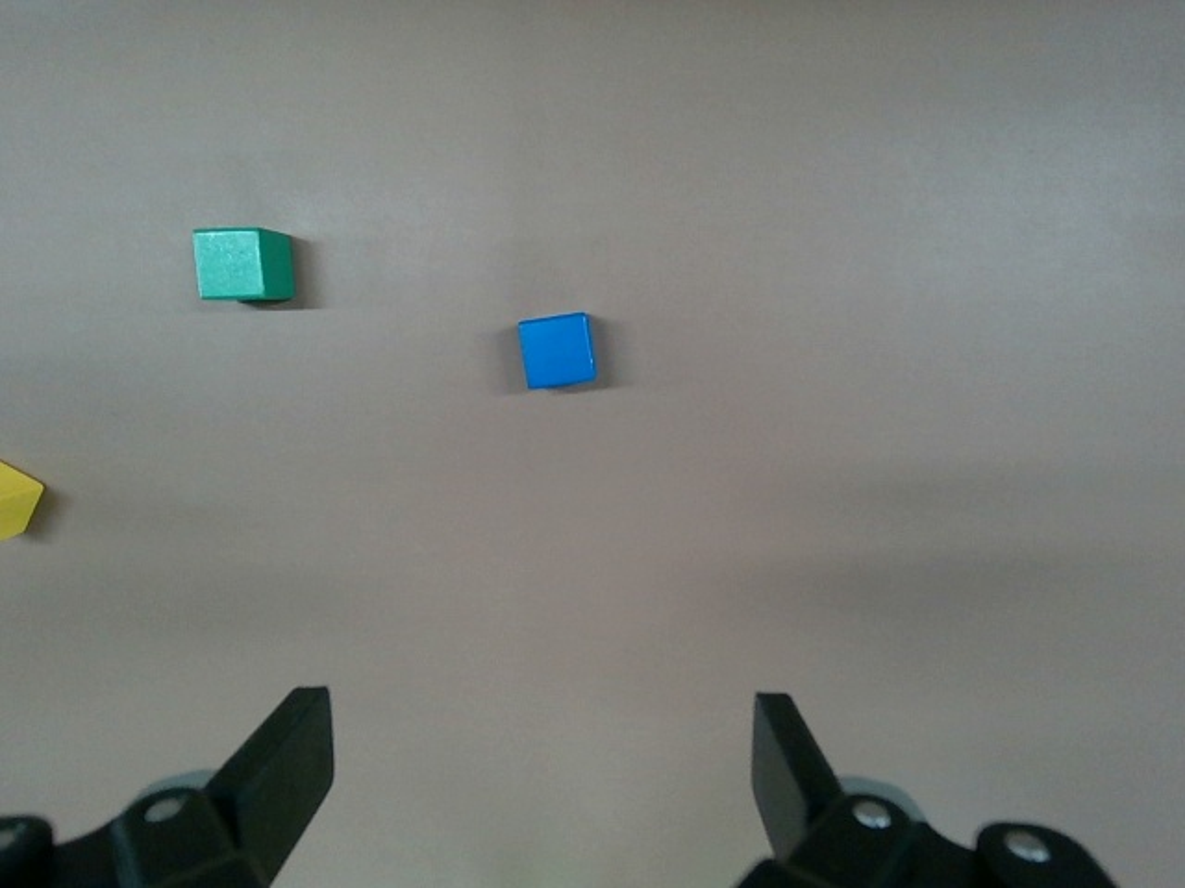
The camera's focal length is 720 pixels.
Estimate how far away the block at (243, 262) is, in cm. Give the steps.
True span: about 5.1 cm
Endpoints: (243, 228), (243, 300)
Span in the image = 300 - 228 = 72 px
Distance = focal length * true span / span in the image = 720 * 5.1 / 72 = 51.0 cm
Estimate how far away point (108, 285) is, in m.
0.56
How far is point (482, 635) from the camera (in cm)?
60.3
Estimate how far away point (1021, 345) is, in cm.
55.2
